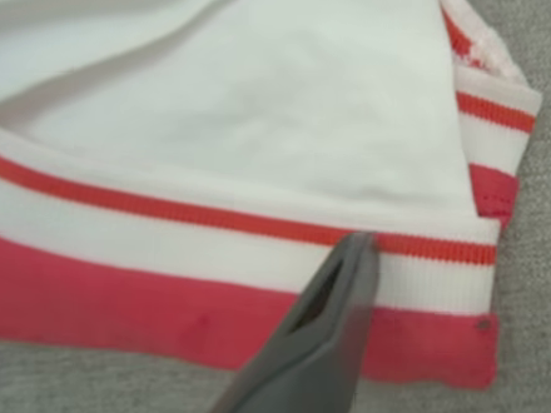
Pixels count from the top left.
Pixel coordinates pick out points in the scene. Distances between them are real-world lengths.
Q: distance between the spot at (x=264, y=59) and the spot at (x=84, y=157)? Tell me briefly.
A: About 3.8 cm.
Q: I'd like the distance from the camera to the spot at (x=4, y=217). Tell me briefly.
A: Maybe 13.4 cm.
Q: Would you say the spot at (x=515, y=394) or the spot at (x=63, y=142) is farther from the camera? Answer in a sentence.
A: I'd go with the spot at (x=63, y=142).
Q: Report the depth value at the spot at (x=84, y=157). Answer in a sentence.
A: I'd say 12.9 cm.
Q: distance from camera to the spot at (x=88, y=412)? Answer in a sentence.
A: It's roughly 12.9 cm from the lens.
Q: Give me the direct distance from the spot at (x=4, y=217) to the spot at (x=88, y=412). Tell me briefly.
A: About 3.9 cm.
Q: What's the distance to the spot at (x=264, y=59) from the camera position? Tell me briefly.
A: About 11.8 cm from the camera.
